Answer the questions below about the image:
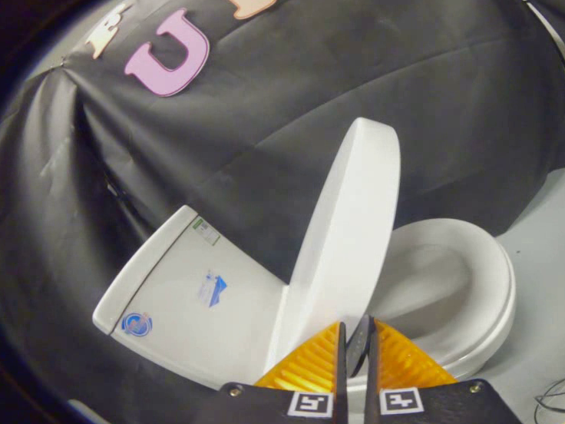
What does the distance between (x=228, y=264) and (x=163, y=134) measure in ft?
1.979

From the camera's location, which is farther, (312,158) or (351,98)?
(312,158)

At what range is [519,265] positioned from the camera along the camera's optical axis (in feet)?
1.608

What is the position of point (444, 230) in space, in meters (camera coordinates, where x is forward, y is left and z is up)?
(0.346, -0.259, -0.033)

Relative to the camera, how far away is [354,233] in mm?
127

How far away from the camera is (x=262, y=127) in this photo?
0.695 metres

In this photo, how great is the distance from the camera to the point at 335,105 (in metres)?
0.608

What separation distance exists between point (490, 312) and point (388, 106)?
1.939 ft

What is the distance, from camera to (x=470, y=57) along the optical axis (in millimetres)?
395

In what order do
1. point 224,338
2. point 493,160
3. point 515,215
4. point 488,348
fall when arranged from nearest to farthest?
1. point 488,348
2. point 224,338
3. point 493,160
4. point 515,215

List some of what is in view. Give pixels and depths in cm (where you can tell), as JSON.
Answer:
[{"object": "seat", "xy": [471, 289], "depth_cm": 25.5}, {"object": "round blue sticker", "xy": [136, 324]}, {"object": "tank", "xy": [180, 300], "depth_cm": 39.2}, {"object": "toilet lid", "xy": [344, 239], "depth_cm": 12.7}, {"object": "green-edged tag", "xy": [206, 231], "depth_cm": 54.3}, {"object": "small blue-and-white label", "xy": [212, 289], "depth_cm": 45.1}]

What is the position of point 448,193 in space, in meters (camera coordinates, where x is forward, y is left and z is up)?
(0.636, -0.491, 0.075)

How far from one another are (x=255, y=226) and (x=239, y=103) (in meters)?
0.476

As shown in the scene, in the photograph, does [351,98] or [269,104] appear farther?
[269,104]

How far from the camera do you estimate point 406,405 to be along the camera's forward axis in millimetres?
47

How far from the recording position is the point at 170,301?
0.375 m

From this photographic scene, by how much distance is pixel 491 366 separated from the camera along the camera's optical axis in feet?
1.088

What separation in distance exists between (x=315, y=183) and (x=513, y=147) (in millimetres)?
630
